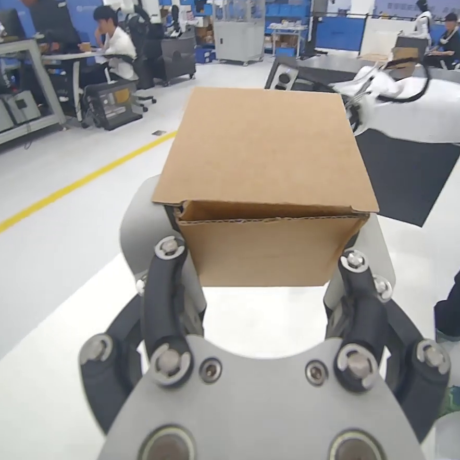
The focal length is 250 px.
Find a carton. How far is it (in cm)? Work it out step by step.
Location: (260, 169)
Endpoints: (155, 187), (371, 187)
Size in pixels = 371 - 155 = 216 px
Real size: about 8.7 cm
Depth = focal length * real size / size in pixels = 250 * 8.7 / 216 = 10.1 cm
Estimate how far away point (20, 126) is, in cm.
219.9
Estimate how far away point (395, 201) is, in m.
1.148
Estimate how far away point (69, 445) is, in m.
0.273
